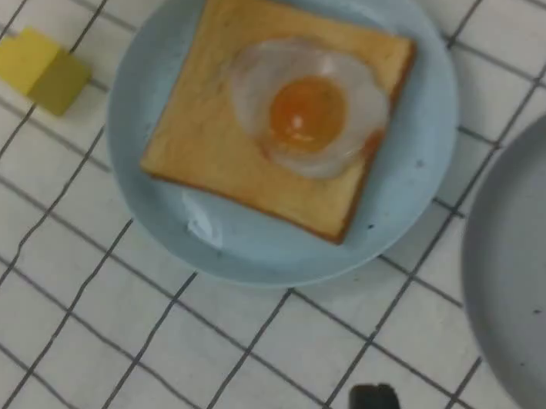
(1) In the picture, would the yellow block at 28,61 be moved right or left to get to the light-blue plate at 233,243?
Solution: Right.
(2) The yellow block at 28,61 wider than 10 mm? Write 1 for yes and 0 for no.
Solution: 1
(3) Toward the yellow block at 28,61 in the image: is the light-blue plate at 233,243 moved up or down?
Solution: Up.
